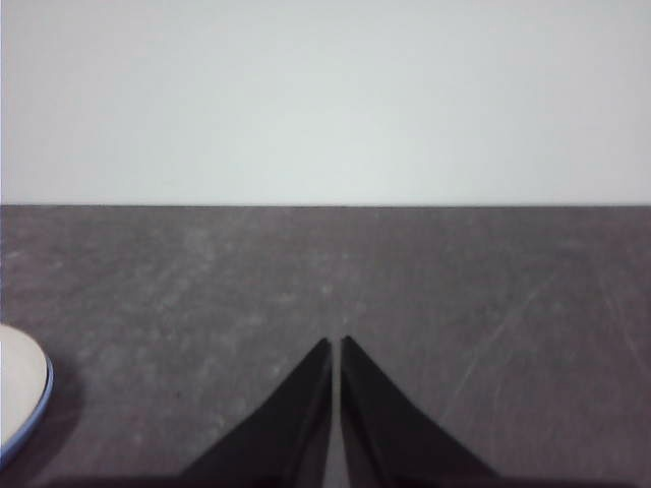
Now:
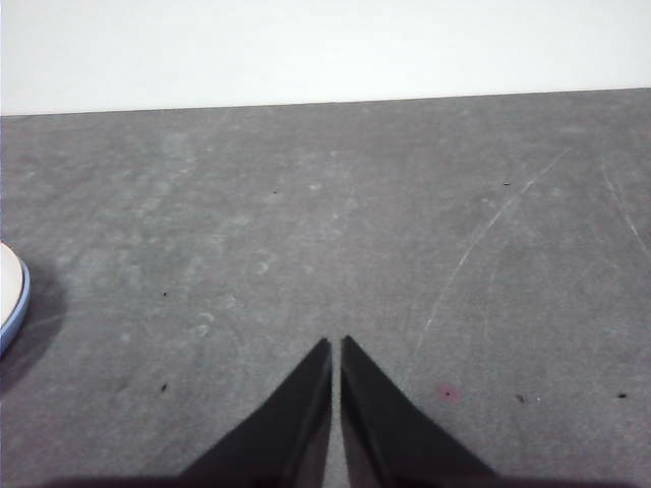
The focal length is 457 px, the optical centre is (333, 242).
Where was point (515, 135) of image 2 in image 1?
[516, 247]
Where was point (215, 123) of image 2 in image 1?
[235, 221]
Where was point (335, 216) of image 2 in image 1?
[345, 320]
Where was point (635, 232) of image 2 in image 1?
[634, 351]
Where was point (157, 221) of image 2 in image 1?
[175, 317]
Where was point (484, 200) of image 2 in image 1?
[489, 311]
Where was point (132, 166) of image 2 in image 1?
[155, 260]
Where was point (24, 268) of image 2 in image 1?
[48, 361]
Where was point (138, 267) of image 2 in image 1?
[154, 365]
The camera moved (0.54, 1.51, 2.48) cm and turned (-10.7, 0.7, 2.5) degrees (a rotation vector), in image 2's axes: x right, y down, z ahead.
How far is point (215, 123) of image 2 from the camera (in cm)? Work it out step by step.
Same point in image 1: (235, 221)
Lens distortion: small
Without the rotation = (235, 221) rotated by (10.7, -0.7, -2.5) degrees = (224, 138)
Shift in y = 138 − 123 = 15 px
Pixels from centre = 138 − 242 = -104 px
Depth = (focal length × move down − pixels from centre × move ahead) / shift = (457 × 1.51 − (-104) × 2.48) / 15 = (690.07 − (-257.92)) / 15 = 947.99 / 15 = 63.2 cm
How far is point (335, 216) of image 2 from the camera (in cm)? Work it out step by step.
Same point in image 1: (345, 320)
Lens distortion: small
Without the rotation = (345, 320) rotated by (10.7, -0.7, -2.5) degrees = (341, 233)
Shift in y = 233 − 216 = 17 px
Pixels from centre = 233 − 242 = -9 px
Depth = (focal length × move down − pixels from centre × move ahead) / shift = (457 × 1.51 − (-9) × 2.48) / 17 = (690.07 − (-22.32)) / 17 = 712.39 / 17 = 41.9 cm
